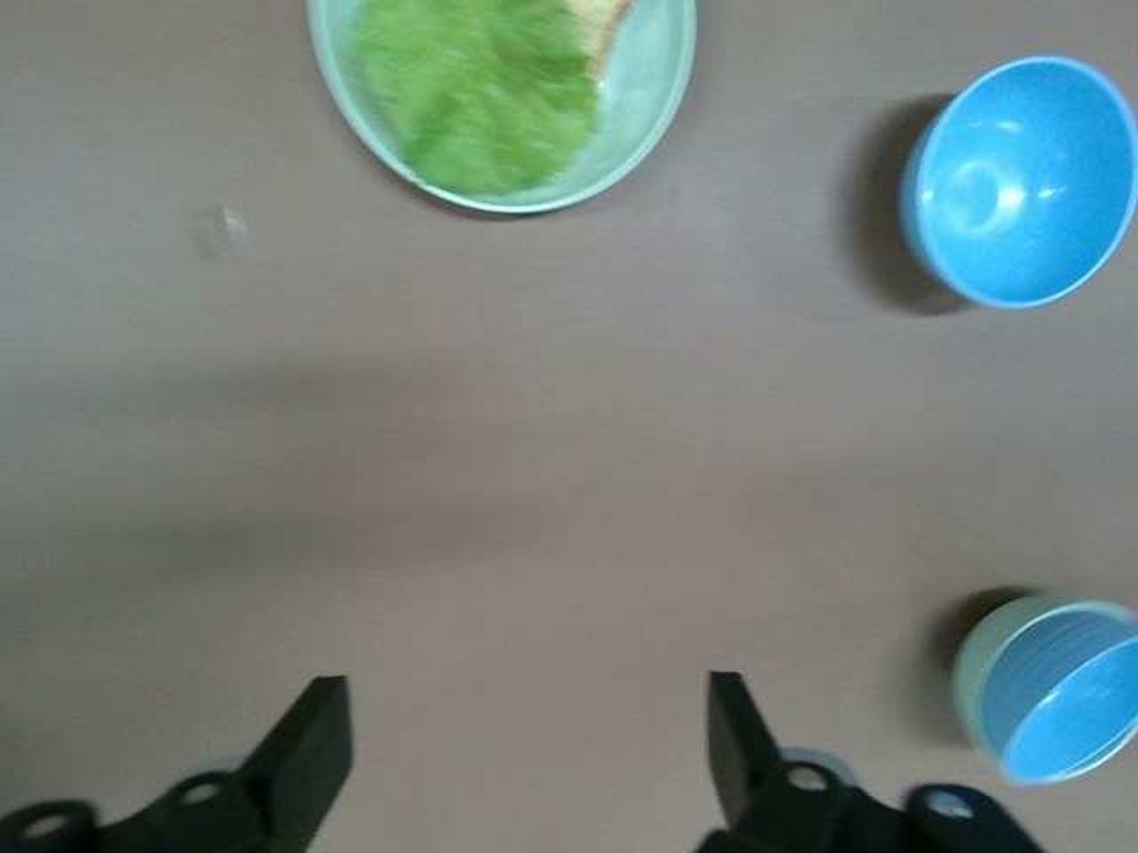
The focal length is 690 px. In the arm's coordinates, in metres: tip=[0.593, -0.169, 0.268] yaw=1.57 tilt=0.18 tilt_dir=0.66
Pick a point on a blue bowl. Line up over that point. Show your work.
Blue bowl: at (1060, 670)
Going straight down, the gripper lands at: (508, 433)
Gap right in the picture ≈ 0.327 m
Gap up in the picture ≈ -0.143 m
Picture right, in the arm's axes = (cos(yaw), sin(yaw)) = (cos(1.57), sin(1.57)) = (0.001, 1.000)
Picture up, in the arm's axes = (-sin(yaw), cos(yaw)) = (-1.000, 0.001)
Move = gap right × picture right + gap up × picture up = 0.327 × (0.001, 1.000) + (-0.143) × (-1.000, 0.001) = (0.143, 0.327) m
Target = tip + move = (0.593, -0.169) + (0.143, 0.327) = (0.736, 0.158) m
Distance to move = √(0.143² + 0.327²) = 0.357 m
Already lined up (within 0.02 m)? 0.357 ≥ 0.02, so no
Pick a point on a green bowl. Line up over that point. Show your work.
Green bowl: at (649, 63)
Going straight down, the gripper lands at: (508, 433)
Gap right in the picture ≈ 0.087 m
Gap up in the picture ≈ 0.213 m
Picture right, in the arm's axes = (cos(yaw), sin(yaw)) = (cos(1.57), sin(1.57)) = (0.001, 1.000)
Picture up, in the arm's axes = (-sin(yaw), cos(yaw)) = (-1.000, 0.001)
Move = gap right × picture right + gap up × picture up = 0.087 × (0.001, 1.000) + 0.213 × (-1.000, 0.001) = (-0.213, 0.087) m
Target = tip + move = (0.593, -0.169) + (-0.213, 0.087) = (0.380, -0.082) m
Distance to move = √((-0.213)² + 0.087²) = 0.230 m
Already lined up (within 0.02 m)? 0.230 ≥ 0.02, so no
